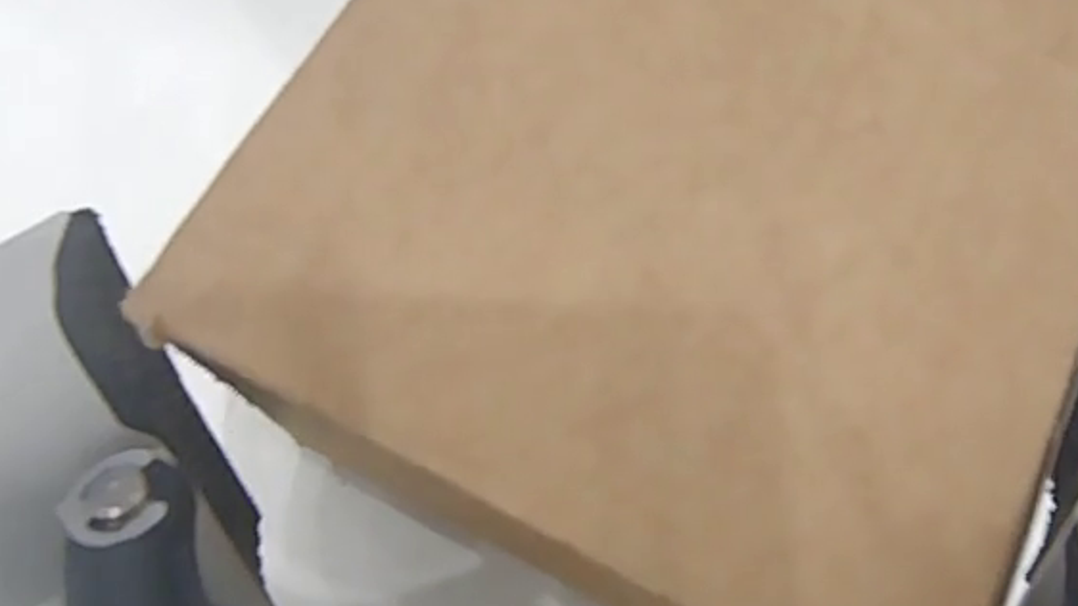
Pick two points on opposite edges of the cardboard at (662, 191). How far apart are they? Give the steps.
Real size ≈ 8.5 cm
Edge pixels: (324, 38), (1073, 379)
Apparent size = √((1073 - 324)² + (379 - 38)²) = 823 px
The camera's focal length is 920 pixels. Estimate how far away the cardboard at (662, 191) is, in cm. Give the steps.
Depth = focal length × real size / apparent size = 920 × 8.5 / 823 = 9.5 cm
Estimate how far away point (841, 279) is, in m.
0.09
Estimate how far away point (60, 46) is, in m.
0.17
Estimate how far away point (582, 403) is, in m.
0.08
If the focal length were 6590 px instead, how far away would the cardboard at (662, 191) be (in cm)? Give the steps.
Depth = focal length × real size / apparent size = 6590 × 8.5 / 823 = 68.1 cm
